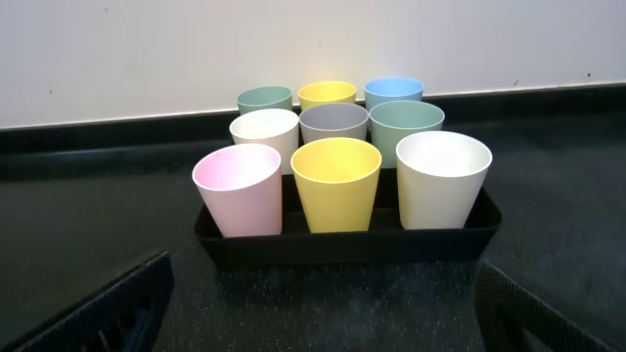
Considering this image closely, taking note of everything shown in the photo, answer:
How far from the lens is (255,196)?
9.99 inches

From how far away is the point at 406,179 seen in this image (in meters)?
0.26

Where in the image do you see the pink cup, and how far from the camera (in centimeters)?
(240, 191), 24.3 centimeters

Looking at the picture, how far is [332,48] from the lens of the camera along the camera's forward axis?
437 millimetres

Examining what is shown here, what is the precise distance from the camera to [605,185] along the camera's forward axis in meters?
0.34

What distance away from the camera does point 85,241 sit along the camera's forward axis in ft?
1.13

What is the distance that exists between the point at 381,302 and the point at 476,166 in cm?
13.7

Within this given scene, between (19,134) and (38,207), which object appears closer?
(38,207)

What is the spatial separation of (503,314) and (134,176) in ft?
1.56

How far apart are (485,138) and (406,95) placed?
0.507ft

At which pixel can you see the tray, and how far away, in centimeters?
(341, 248), 27.4 centimeters

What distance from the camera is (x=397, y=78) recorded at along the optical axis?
425 millimetres

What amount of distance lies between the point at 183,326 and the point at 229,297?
1.58 inches

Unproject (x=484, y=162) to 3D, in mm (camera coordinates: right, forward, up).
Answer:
(142, 251, 11)

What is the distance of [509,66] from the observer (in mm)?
448

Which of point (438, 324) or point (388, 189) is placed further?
point (388, 189)

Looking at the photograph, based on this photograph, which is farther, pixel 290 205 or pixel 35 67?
pixel 35 67

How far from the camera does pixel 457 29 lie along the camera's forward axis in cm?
42.2

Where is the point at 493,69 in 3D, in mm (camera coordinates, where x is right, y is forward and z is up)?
(268, 450, 153)
